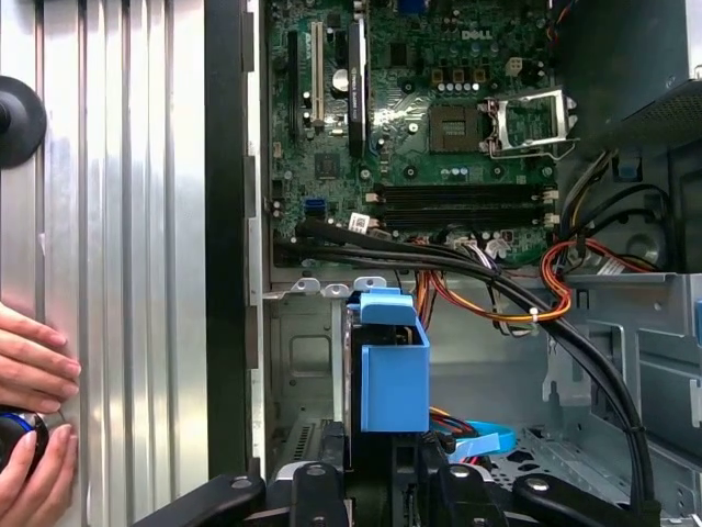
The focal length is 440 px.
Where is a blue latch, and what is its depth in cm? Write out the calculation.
Location: (393, 370)
Edge pixels: (362, 360), (428, 359)
Apparent size = √((428 − 362)² + (360 − 359)²) = 66 px
Actual size ≈ 1.9 cm
Distance = focal length × actual size / apparent size = 440 × 1.9 / 66 = 12.7 cm
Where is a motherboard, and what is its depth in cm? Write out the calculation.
Location: (386, 87)
Edge pixels: (271, 132), (556, 132)
Apparent size = 556 − 271 = 285 px
Actual size ≈ 24.2 cm
Distance = focal length × actual size / apparent size = 440 × 24.2 / 285 = 37.4 cm
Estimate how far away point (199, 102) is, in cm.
38.9
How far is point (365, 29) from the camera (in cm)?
30.9
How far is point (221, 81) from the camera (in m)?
0.21
